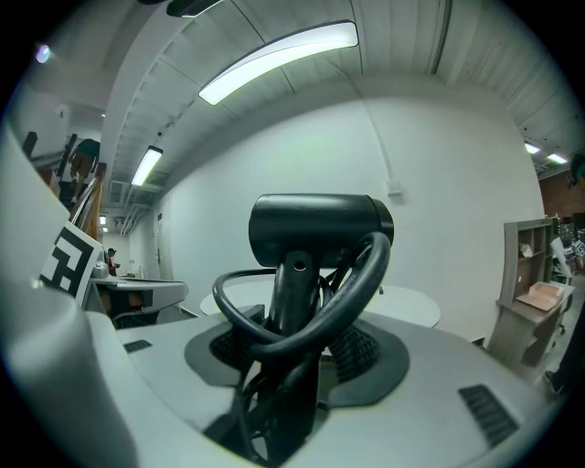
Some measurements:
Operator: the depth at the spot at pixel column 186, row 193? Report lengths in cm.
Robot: I'd say 163.6 cm.
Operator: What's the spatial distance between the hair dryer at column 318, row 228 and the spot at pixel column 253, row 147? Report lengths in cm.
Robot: Straight line: 144.4 cm.
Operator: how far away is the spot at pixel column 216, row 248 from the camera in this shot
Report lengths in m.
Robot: 1.359 m, roughly.
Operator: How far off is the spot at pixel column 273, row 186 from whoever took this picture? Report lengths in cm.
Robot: 110.1 cm or so.
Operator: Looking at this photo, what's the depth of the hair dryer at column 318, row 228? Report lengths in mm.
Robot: That's 102 mm.
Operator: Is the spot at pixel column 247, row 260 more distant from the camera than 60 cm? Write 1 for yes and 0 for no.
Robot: 1
